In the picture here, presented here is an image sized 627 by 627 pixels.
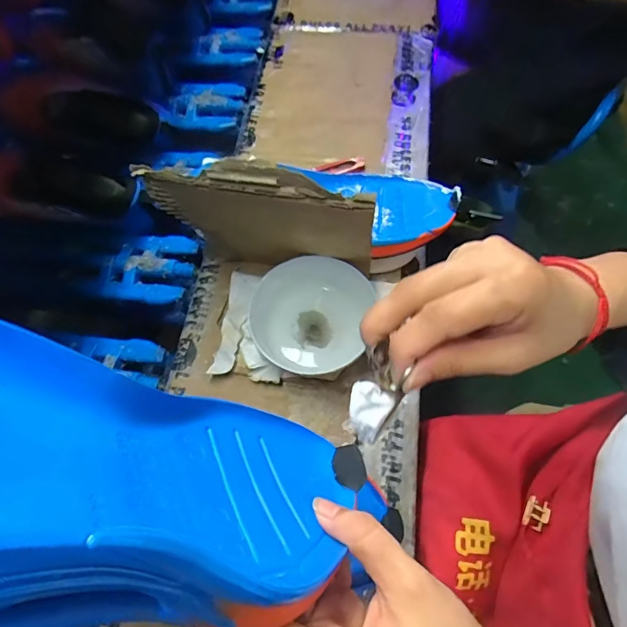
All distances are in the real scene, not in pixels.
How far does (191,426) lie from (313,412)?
0.711 feet

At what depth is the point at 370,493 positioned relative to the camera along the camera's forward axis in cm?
32.5

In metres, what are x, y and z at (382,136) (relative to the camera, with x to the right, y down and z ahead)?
(0.087, -0.221, 0.558)

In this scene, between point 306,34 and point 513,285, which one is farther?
point 306,34

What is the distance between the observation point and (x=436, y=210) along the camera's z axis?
0.434 m

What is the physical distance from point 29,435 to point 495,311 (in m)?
0.190

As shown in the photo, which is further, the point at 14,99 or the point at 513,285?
the point at 14,99

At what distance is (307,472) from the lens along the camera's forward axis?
246mm

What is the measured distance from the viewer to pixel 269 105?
591 millimetres

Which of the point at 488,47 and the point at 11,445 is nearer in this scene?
the point at 11,445

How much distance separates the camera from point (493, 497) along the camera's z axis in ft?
1.330

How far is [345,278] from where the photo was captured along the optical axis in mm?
420

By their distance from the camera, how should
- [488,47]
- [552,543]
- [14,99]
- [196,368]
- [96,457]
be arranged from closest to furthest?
[96,457] < [552,543] < [196,368] < [14,99] < [488,47]

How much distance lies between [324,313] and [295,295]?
1.28 inches

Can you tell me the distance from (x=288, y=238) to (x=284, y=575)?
265mm

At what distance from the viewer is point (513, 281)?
0.209m

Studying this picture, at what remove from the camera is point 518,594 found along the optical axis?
35.4 cm

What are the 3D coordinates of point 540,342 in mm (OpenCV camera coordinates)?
(114, 15, 224)

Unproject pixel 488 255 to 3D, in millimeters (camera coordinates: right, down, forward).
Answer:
(87, -29, 222)

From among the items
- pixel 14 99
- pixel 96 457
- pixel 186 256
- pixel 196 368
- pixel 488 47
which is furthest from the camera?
pixel 488 47

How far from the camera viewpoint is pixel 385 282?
450 millimetres

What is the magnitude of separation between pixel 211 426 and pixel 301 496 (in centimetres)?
6.0

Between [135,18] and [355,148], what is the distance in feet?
1.433
